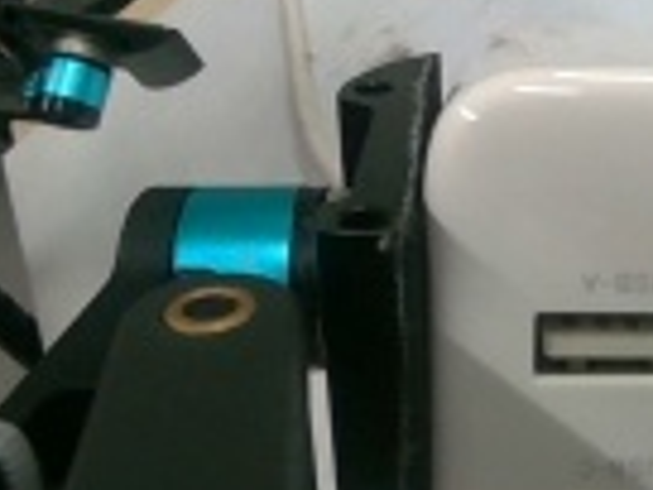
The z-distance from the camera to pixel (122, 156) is 47.4 cm.
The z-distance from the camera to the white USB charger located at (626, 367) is 8.6 cm.
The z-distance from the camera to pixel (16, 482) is 7.6 cm.
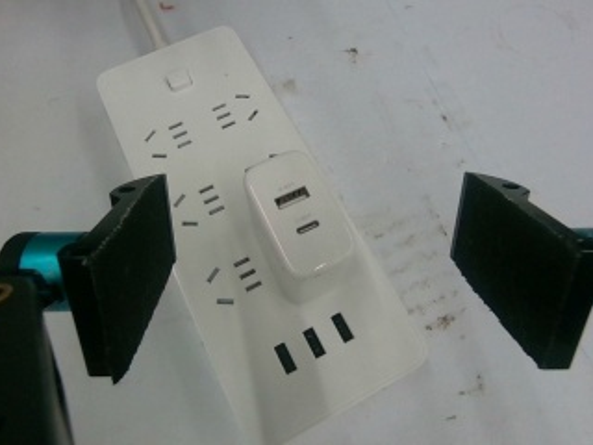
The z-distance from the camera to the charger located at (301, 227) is 14.1 cm.
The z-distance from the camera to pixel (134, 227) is 8.9 cm.
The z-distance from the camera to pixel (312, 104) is 25.5 cm.
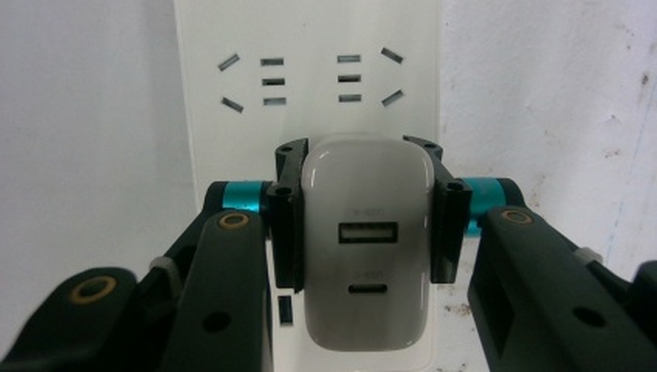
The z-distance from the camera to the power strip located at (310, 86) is 11.2 cm.
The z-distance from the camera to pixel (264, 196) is 8.2 cm.
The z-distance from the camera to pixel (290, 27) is 10.9 cm.
